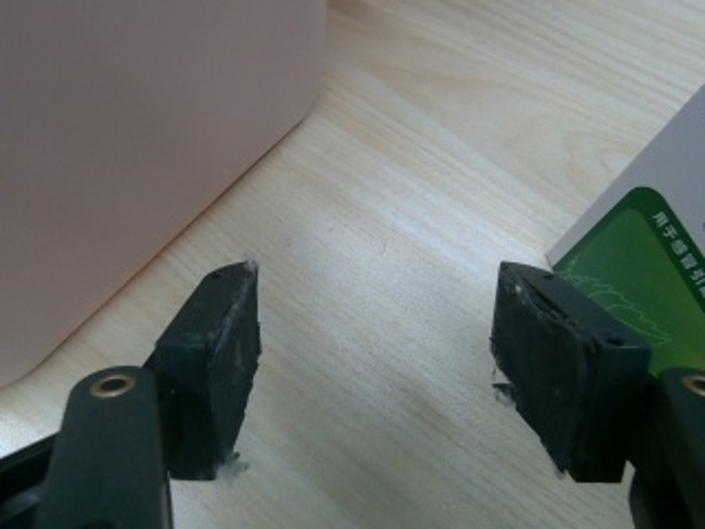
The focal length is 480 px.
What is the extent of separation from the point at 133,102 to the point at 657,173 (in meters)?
0.108

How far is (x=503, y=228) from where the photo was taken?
5.97 inches

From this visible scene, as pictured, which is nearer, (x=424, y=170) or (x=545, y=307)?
(x=545, y=307)

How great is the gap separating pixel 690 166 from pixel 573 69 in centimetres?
11.1

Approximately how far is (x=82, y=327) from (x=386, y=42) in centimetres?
14.6

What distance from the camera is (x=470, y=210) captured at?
0.153 metres

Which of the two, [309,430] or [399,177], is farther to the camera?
[399,177]

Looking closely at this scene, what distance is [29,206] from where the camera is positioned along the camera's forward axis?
91 mm

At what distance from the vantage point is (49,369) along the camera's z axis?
122 millimetres

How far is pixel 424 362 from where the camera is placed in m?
0.131

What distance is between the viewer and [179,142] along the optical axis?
11.5cm

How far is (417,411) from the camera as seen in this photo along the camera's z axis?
0.125 m

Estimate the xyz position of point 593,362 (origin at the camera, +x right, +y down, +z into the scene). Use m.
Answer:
(0.033, 0.014, 0.067)

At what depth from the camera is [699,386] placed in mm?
65

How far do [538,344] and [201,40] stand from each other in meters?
0.091

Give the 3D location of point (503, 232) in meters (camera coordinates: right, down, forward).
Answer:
(0.047, -0.010, 0.151)

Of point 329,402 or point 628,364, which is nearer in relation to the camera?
point 628,364

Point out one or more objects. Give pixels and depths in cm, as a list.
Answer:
- pink box wall [67,166]: 9.2 cm
